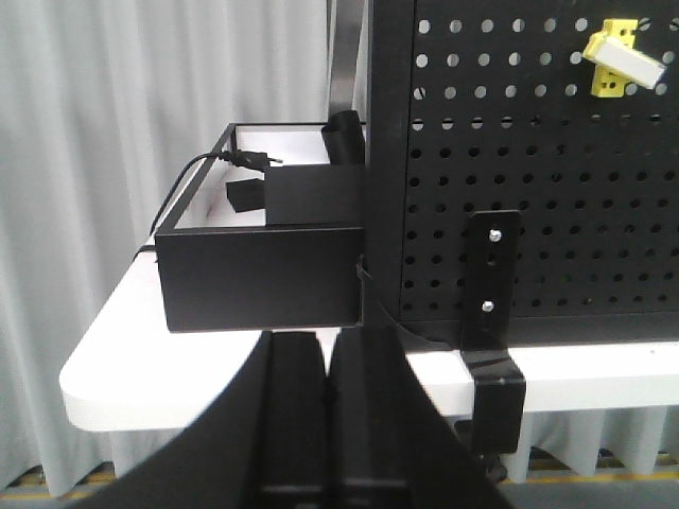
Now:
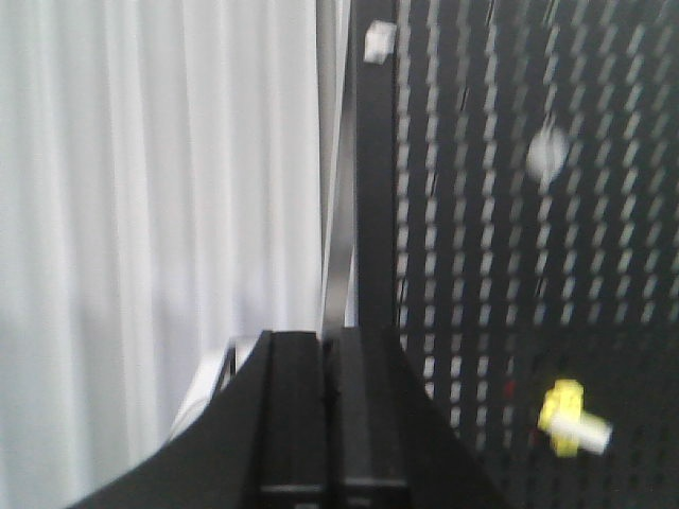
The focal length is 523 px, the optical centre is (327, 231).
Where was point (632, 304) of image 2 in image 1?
out of view
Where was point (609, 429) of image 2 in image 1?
[657, 78]
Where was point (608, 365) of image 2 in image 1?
out of view
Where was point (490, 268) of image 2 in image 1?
out of view
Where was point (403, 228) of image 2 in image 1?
out of view
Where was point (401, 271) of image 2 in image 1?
out of view
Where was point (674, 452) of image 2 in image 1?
out of view
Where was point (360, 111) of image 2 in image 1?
out of view
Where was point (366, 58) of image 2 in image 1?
out of view
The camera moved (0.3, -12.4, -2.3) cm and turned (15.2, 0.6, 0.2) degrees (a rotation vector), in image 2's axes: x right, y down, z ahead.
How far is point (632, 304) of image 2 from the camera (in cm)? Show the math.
Same point in image 1: out of view, so can't triangulate
Estimated depth: about 30.8 cm
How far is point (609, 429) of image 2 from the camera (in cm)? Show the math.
Same point in image 1: (657, 78)
Lens distortion: small
Without the rotation = (657, 78) rotated by (-15.2, -0.6, -0.2) degrees = (636, 220)
Disparity in y = 220 - 429 = -209 px
Pixels from centre = 220 - 231 = -11 px
Depth = (focal length * move down - pixels from centre * move ahead) / disparity = (523 * (-12.4) - (-11) * (-2.3)) / (-209) = (-6485.2 - 25.3) / (-209) = -6510.5 / (-209) = 31.2 cm
